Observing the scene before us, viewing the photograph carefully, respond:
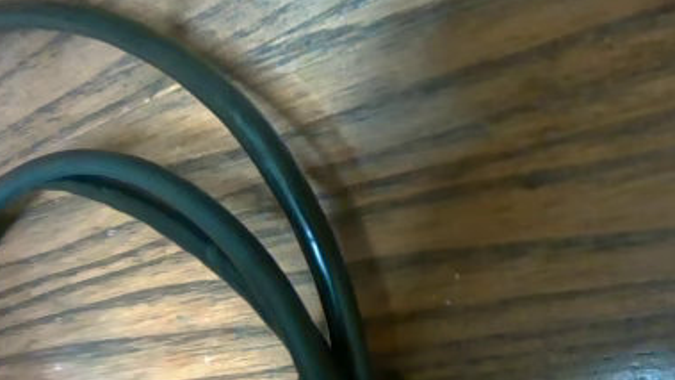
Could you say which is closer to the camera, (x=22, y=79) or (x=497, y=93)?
(x=497, y=93)

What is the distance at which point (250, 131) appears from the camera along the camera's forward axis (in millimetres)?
87

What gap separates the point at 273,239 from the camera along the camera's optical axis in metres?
0.10

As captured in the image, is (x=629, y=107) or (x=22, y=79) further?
(x=22, y=79)

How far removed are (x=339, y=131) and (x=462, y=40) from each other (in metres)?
0.02

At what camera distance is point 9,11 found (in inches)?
3.99

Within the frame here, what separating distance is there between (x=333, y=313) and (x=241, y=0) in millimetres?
49

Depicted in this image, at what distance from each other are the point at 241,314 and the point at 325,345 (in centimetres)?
2.5

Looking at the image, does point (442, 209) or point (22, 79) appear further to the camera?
point (22, 79)

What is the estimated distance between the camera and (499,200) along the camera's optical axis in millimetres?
81

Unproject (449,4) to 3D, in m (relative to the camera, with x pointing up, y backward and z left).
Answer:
(0.025, -0.075, -0.015)

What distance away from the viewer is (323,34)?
0.08 m

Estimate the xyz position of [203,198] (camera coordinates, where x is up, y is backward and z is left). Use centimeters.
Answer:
(-0.1, -9.6, 2.2)

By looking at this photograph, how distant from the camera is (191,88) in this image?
0.09 metres

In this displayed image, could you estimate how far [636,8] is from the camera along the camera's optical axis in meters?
0.07

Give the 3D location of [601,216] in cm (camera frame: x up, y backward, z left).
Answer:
(-0.4, -7.6, -3.6)

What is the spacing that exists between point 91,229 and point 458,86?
7.5 centimetres

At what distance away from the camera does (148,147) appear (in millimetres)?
102

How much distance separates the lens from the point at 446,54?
7.8 centimetres

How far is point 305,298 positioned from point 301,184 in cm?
2.2
